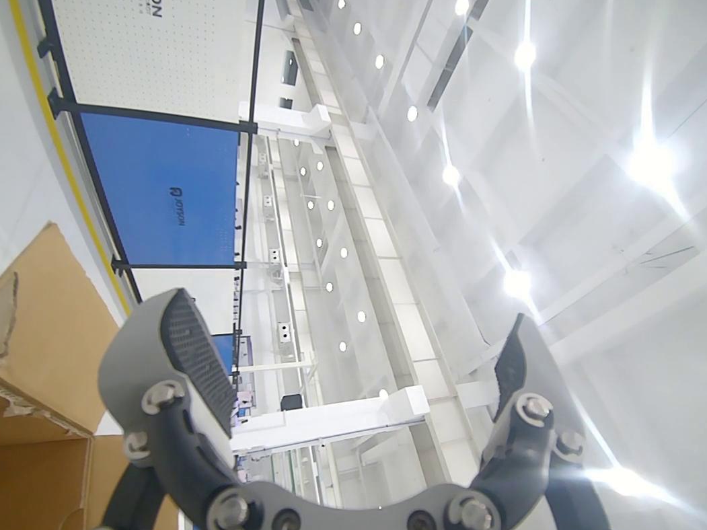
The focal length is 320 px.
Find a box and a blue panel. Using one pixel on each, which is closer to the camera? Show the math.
Box: pixel (15, 481), depth ≈ 36.2 cm
Blue panel: pixel (164, 205), depth ≈ 239.0 cm
Comparison: 36.2 < 239.0
Closer to the camera: box
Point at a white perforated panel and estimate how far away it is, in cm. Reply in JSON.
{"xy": [150, 31], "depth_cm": 158.1}
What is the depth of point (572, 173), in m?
3.642
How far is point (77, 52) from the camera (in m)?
1.563
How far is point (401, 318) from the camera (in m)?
5.540
